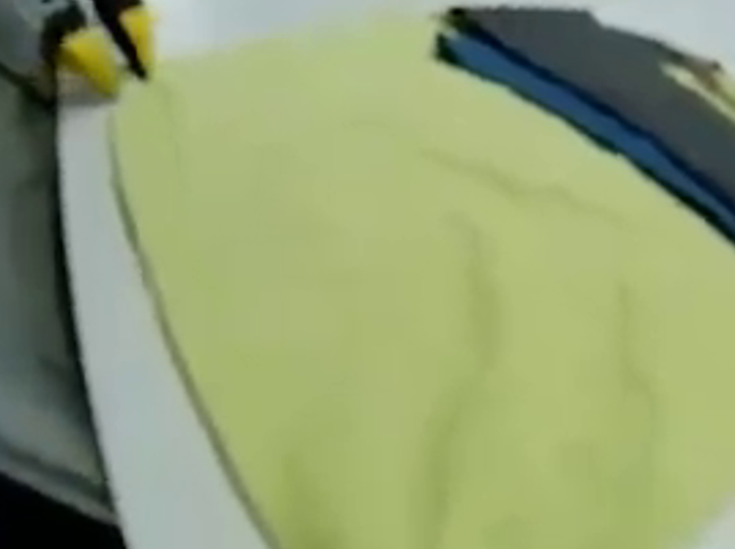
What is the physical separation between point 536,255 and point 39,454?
175mm

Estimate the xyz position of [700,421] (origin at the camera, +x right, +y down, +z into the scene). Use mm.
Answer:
(101, 42, 148)

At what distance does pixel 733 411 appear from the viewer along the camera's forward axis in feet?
0.493

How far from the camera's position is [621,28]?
16.29 inches

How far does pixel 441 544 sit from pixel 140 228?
0.164m

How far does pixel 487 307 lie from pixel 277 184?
103 mm

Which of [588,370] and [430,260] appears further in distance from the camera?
[430,260]

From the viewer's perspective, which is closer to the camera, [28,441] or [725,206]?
[28,441]

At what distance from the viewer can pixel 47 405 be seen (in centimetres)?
15.4

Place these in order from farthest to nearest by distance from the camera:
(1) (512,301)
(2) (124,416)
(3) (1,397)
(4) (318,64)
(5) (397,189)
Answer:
1. (4) (318,64)
2. (5) (397,189)
3. (1) (512,301)
4. (2) (124,416)
5. (3) (1,397)

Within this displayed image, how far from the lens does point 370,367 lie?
164 millimetres

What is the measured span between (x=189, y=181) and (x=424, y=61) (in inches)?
6.65

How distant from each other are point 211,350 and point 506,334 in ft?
0.297

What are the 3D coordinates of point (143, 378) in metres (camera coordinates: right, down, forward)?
(-0.069, 0.030, 0.164)

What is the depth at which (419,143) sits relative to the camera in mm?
257

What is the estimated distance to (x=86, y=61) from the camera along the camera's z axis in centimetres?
29.5

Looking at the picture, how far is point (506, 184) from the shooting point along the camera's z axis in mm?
234

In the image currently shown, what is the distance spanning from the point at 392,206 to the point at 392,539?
0.426ft

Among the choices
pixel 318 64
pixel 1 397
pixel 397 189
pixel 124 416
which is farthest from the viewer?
pixel 318 64

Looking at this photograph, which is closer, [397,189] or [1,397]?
[1,397]

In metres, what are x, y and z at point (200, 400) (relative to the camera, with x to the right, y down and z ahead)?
(-0.048, 0.035, 0.158)

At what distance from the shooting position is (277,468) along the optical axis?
0.463ft

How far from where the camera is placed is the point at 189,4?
0.453m
